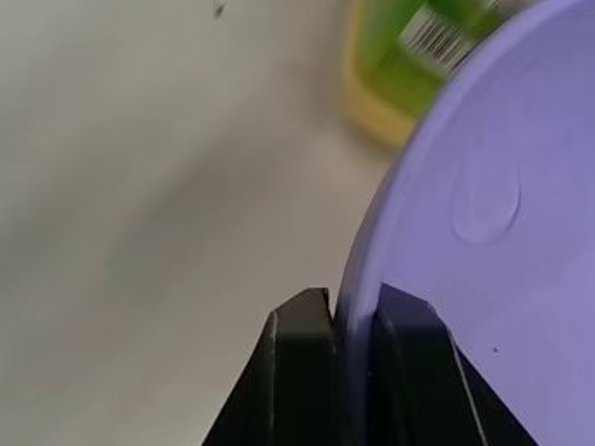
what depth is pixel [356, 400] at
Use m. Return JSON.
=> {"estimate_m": 0.080}
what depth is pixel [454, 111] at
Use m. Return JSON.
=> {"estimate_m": 0.087}
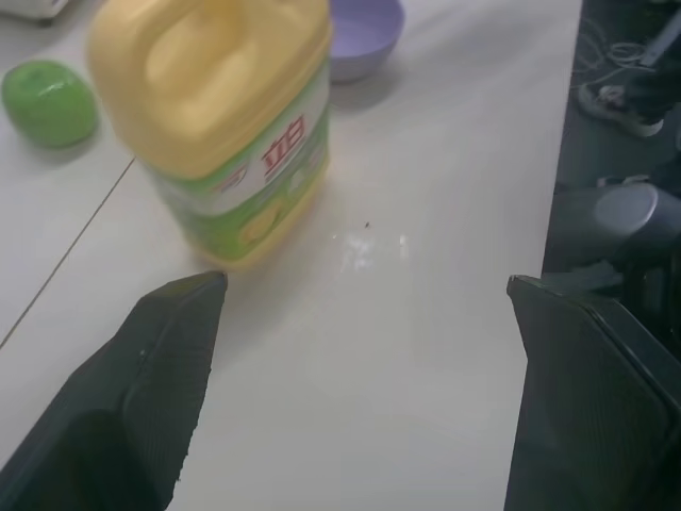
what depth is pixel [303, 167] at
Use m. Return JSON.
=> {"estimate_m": 0.287}
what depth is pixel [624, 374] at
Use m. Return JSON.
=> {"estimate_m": 0.064}
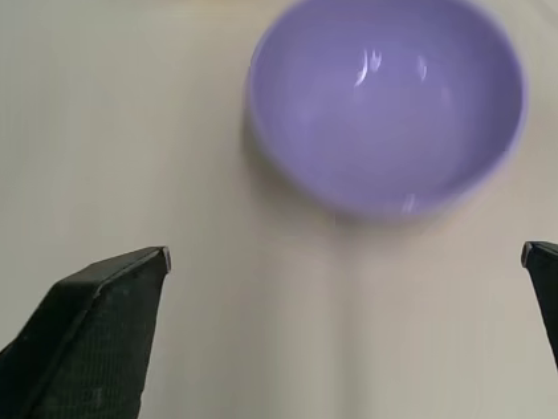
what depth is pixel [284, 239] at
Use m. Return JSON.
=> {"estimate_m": 0.260}
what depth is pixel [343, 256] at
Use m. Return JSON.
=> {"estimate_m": 0.255}
